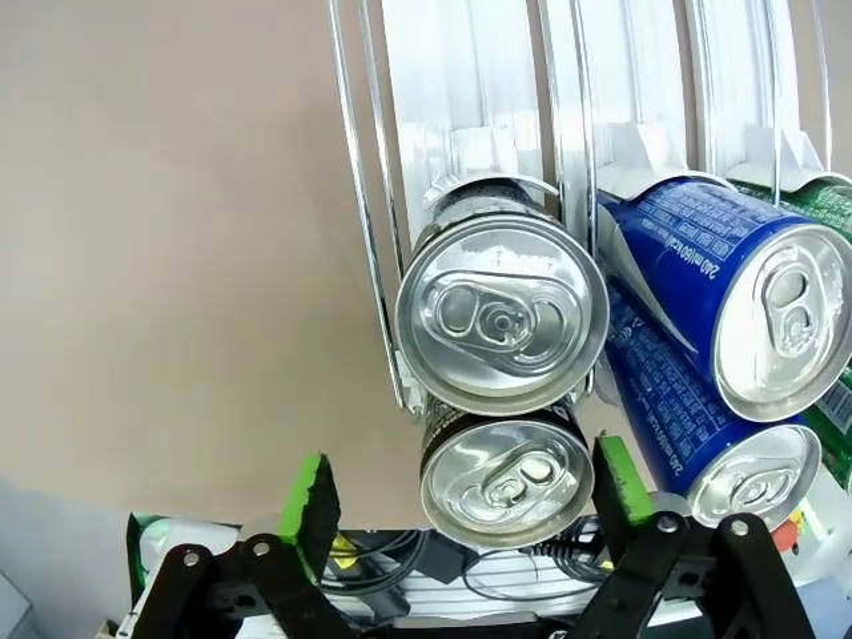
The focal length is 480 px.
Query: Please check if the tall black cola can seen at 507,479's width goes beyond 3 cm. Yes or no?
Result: yes
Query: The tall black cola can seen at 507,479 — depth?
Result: about 5.3 in
